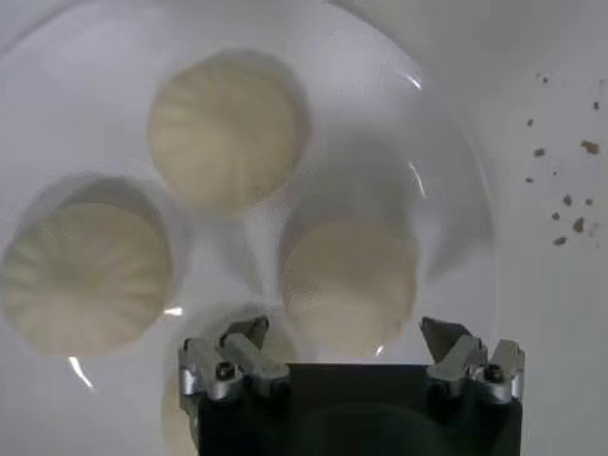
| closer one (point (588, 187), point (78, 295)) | point (78, 295) |
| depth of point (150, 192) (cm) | 24 |
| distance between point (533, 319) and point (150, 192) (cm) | 27 |
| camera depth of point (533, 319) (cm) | 27 |
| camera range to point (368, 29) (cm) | 23 |
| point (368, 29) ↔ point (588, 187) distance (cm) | 19 |
